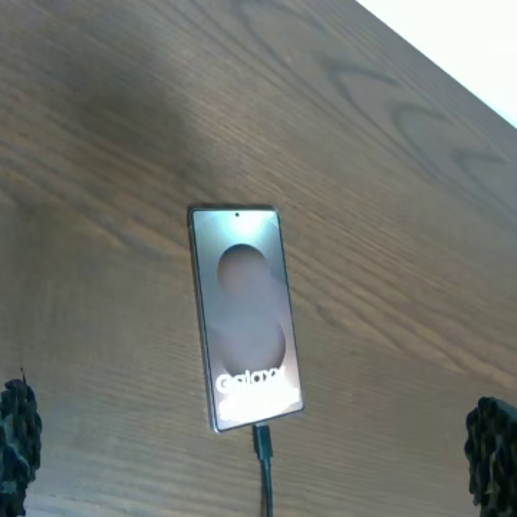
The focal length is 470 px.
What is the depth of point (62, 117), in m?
0.316
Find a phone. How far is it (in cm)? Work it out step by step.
Position in the image: (236, 236)
Opposite edges: (231, 206), (258, 422)
Apparent span = √((258 − 231)² + (422 − 206)²) = 218 px
True span ≈ 16.3 cm
Depth = focal length × true span / apparent span = 470 × 16.3 / 218 = 35.1 cm
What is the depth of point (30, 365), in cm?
28.1
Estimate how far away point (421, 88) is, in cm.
53.4
